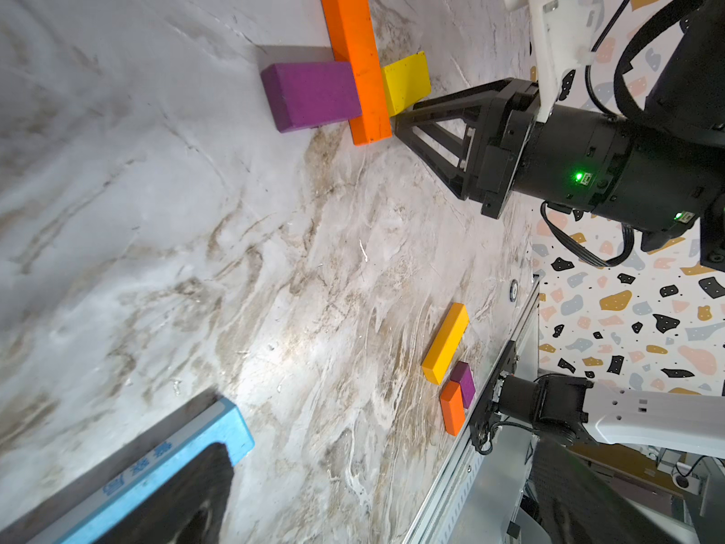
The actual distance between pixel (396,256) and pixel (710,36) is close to 208 millimetres.
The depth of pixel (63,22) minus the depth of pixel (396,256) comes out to -156 millimetres.
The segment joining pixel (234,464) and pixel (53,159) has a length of 146 millimetres.
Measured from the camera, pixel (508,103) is 188 millimetres away.
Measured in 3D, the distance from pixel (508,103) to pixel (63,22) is 209 millimetres.
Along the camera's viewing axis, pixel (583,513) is 65 millimetres out.
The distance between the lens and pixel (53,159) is 117 millimetres.
